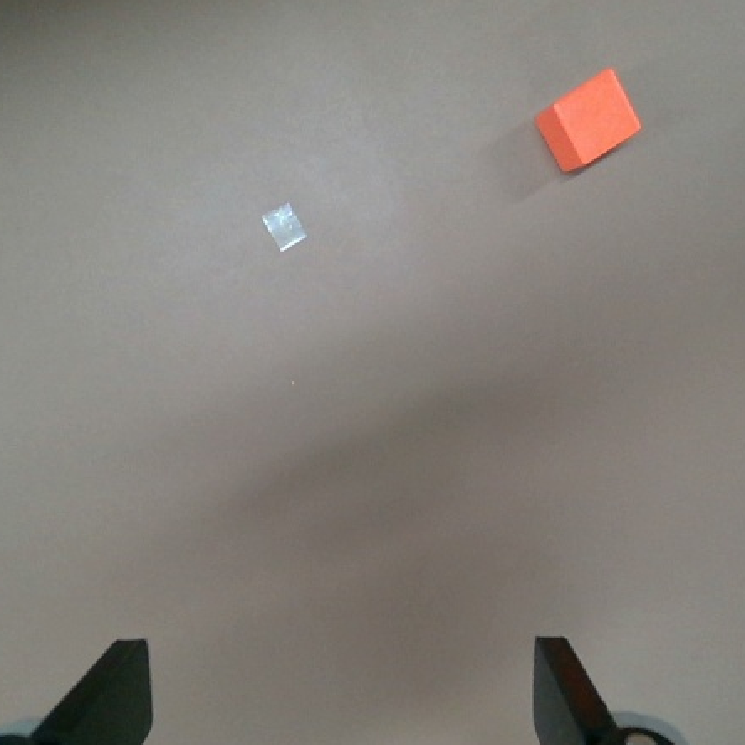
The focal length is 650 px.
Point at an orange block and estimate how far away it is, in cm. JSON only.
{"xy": [593, 119], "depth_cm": 46.5}
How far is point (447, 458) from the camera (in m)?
0.561
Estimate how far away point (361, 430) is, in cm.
55.0
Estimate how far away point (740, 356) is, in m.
0.559
